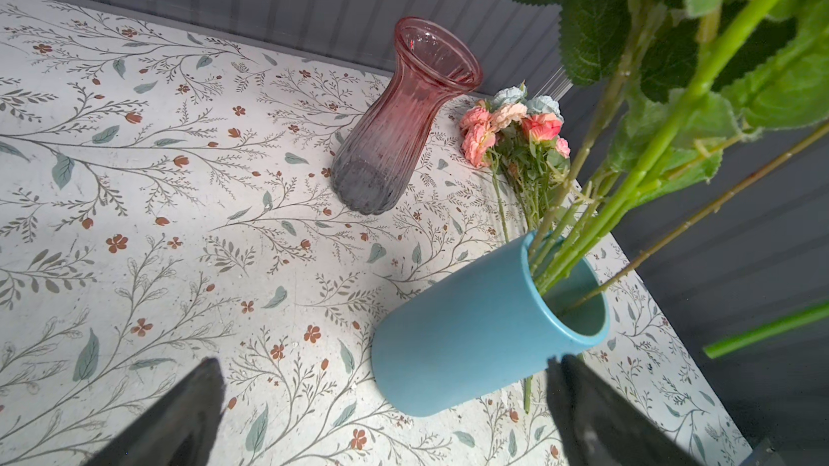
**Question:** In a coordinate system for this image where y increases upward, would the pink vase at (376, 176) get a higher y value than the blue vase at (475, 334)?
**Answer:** Yes.

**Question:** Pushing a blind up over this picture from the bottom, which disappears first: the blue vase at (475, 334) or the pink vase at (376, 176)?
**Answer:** The blue vase.

